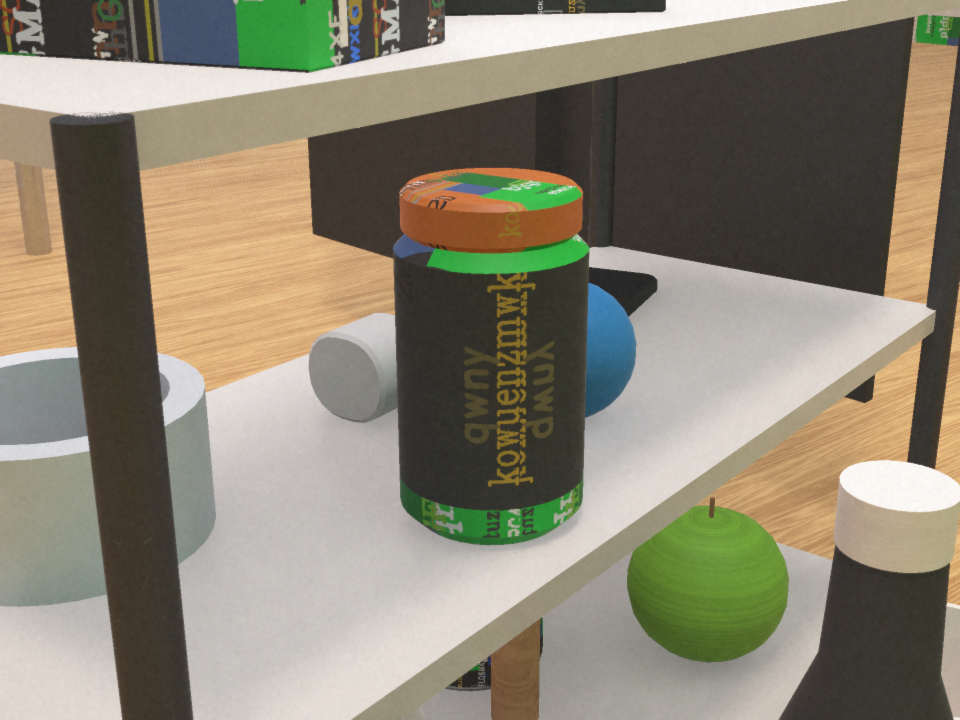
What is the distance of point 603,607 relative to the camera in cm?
68.4

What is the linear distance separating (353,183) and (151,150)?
0.858 metres

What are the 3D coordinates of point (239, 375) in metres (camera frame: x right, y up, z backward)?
(-0.200, -0.013, -1.051)

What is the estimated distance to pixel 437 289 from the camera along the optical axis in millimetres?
382

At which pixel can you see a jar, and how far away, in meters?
(491, 352), 0.384 meters

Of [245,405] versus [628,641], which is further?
[628,641]

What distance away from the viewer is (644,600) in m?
0.616

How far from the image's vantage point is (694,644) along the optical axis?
23.87 inches

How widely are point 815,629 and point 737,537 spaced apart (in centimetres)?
9.3

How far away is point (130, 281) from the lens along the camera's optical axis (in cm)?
23.2

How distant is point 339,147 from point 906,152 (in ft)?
3.842

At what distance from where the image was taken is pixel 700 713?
594 mm

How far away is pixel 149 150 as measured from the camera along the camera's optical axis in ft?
0.782

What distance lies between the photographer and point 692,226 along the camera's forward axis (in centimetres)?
82.7

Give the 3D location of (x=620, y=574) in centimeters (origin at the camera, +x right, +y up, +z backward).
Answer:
(8.0, -12.2, -71.7)

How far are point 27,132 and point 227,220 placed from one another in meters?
1.343

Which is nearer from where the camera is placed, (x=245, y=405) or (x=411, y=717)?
(x=411, y=717)

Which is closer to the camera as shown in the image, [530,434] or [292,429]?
[530,434]
